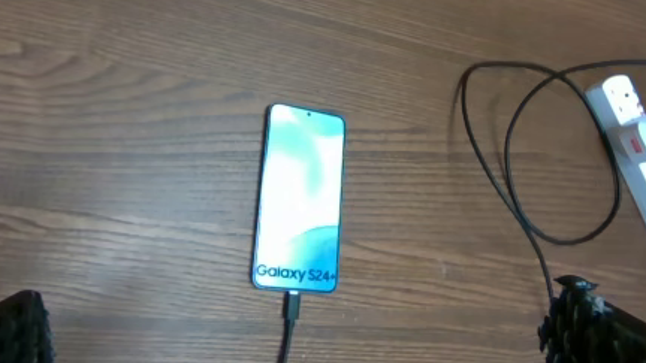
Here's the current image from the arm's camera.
Q: Please estimate how far the socket at pixel (642,160) lies from the phone at pixel (301,196).
A: 0.43m
Q: Edge to edge, how wide is the phone?
A: 0.07m
Q: Sanity check: how long is the phone really?
A: 0.16m
Q: I need to know which is nearer the camera, the socket or the phone.
A: the phone
